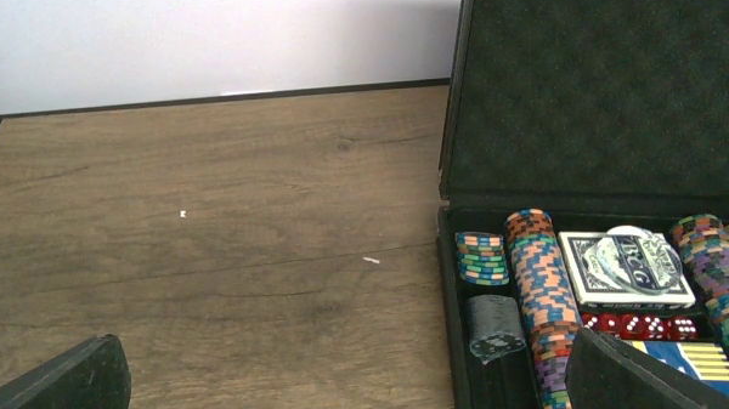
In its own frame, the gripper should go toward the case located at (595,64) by 192 millimetres right and 6 millimetres up.
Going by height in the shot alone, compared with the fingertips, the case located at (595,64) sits higher.
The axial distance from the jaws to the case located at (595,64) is 299 millimetres.
